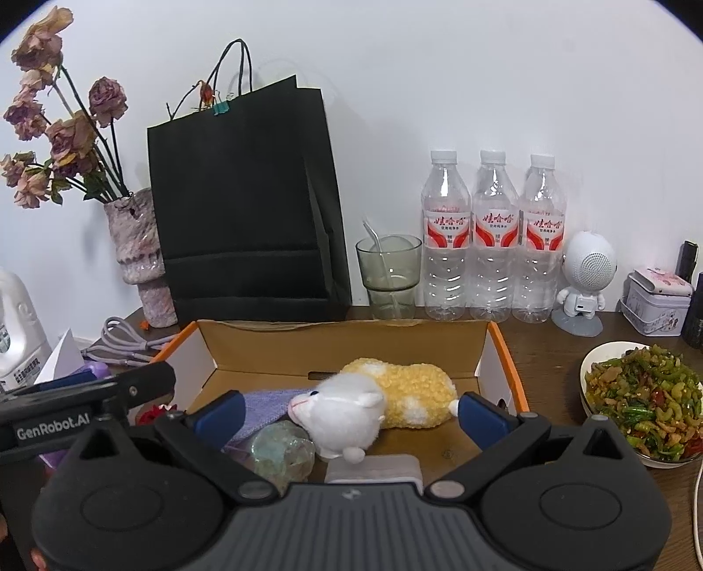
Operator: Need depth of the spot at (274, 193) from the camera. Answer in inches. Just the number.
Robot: 14
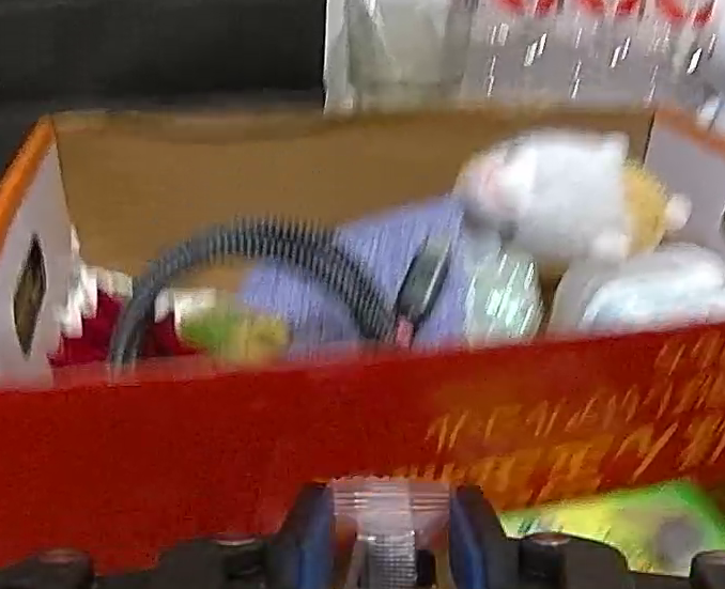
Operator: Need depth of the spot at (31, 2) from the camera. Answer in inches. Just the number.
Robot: 16
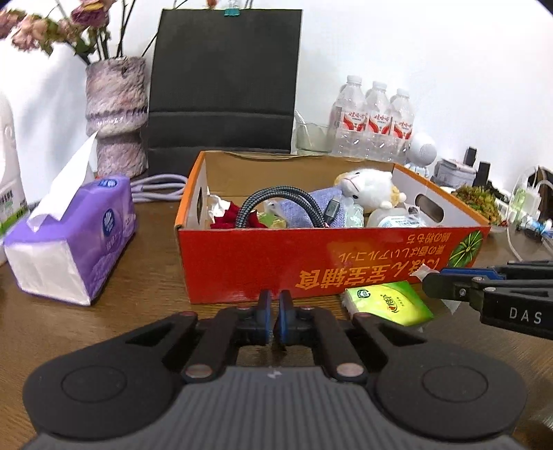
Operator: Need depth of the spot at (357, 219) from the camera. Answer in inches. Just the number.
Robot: 10
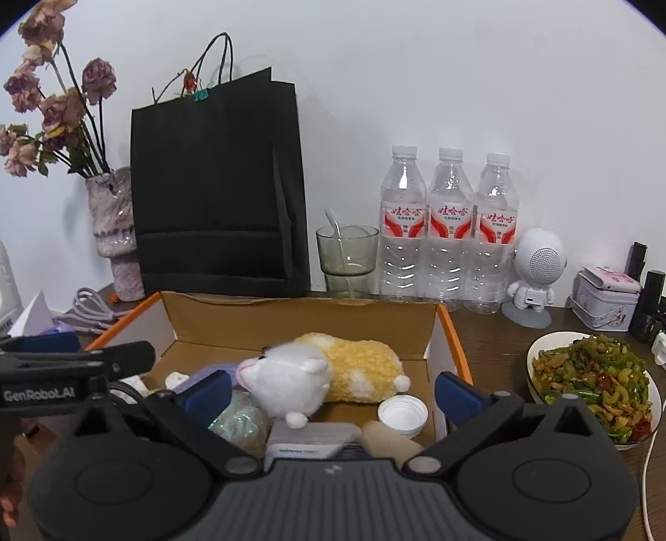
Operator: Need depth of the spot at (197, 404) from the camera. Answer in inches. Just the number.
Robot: 4
